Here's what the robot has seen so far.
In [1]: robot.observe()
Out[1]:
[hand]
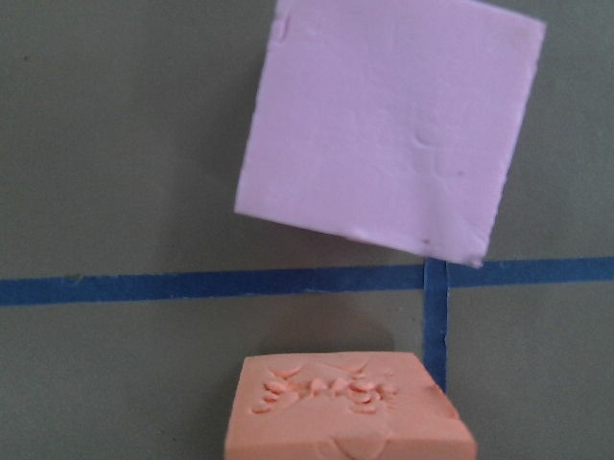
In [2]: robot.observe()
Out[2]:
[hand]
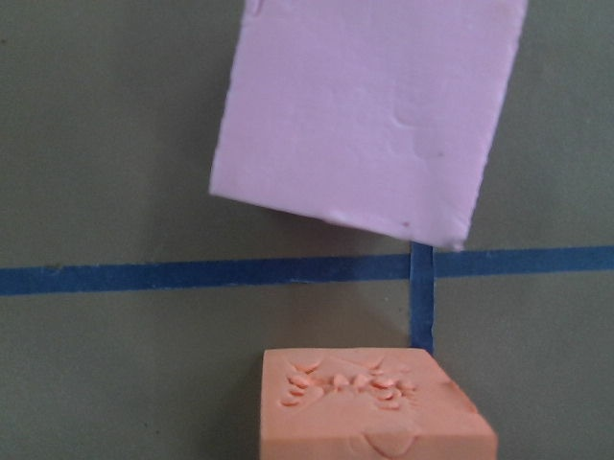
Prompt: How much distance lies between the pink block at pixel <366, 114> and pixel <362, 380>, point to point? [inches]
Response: 3.1 inches

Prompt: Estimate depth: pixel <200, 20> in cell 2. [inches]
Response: 5.9 inches

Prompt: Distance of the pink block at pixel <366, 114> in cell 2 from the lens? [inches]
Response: 4.0 inches

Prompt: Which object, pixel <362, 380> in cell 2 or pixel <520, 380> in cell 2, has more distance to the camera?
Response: pixel <520, 380> in cell 2

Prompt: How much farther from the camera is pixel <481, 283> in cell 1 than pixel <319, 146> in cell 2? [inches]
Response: 2.8 inches

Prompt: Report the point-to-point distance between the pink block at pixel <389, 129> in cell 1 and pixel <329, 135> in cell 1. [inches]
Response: 0.5 inches

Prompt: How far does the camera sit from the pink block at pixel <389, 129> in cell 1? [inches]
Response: 4.0 inches

